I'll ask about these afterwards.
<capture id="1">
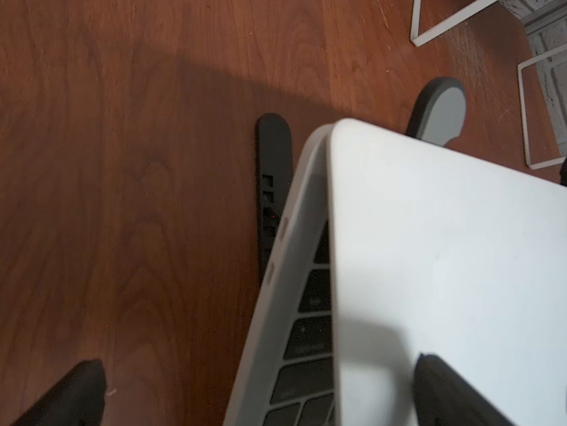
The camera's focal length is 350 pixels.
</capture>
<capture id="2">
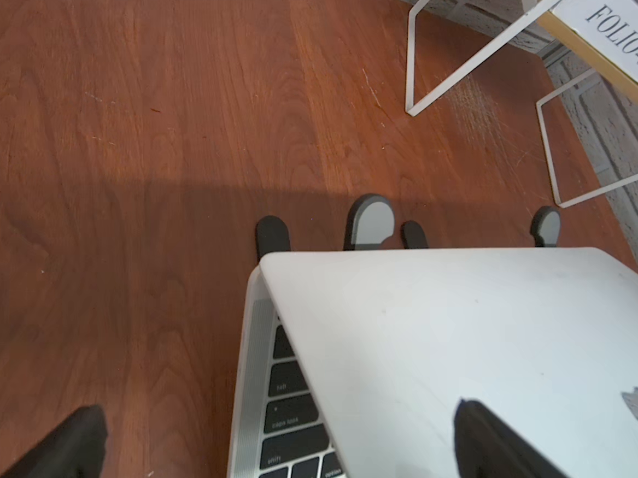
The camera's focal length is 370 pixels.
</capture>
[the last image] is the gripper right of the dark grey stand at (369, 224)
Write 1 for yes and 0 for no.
0

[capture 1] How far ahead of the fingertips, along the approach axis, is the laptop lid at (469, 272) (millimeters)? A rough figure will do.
About 34 millimetres, forward only.

